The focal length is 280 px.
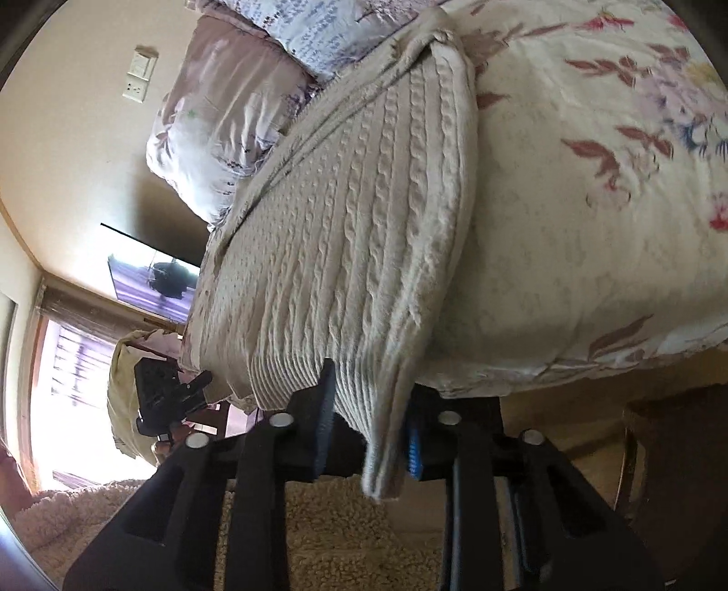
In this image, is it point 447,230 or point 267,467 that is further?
point 447,230

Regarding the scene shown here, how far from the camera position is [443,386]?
0.115 meters

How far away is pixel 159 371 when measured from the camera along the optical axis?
0.360 m

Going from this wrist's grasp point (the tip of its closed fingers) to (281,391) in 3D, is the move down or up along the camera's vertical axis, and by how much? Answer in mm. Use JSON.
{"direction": "down", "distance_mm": 31}

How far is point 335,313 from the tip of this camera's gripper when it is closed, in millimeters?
34

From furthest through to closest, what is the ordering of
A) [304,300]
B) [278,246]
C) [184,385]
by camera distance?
[184,385]
[278,246]
[304,300]

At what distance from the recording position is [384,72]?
19.7cm

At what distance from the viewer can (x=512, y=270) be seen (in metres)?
0.086

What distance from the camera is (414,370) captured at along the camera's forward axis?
91 mm

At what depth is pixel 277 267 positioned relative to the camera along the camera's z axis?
223mm

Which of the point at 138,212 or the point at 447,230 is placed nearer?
the point at 447,230

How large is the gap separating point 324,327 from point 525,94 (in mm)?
165

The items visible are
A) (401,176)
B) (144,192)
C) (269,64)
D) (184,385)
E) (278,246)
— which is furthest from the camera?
(144,192)

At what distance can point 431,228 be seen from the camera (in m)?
0.109

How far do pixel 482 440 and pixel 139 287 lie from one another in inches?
134.23

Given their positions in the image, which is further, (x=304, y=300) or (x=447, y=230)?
(x=304, y=300)

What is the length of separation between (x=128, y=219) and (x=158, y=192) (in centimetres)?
24.3

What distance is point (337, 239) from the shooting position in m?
0.167

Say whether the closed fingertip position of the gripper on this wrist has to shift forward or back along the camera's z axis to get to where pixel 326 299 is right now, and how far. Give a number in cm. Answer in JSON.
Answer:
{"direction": "forward", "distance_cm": 2.5}

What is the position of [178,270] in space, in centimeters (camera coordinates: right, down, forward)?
(-188.5, -25.4, 239.4)

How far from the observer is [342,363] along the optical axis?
0.126 metres

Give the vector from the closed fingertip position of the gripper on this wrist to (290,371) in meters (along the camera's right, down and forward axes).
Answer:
(-0.047, 0.011, 0.038)

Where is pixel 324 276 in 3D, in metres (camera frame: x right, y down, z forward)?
(-0.023, -0.011, 0.164)

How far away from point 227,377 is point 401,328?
251 millimetres

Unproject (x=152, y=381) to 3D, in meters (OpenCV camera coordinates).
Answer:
(-0.333, 0.136, 0.334)

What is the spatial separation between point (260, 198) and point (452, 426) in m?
0.403

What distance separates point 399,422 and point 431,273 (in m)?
0.053
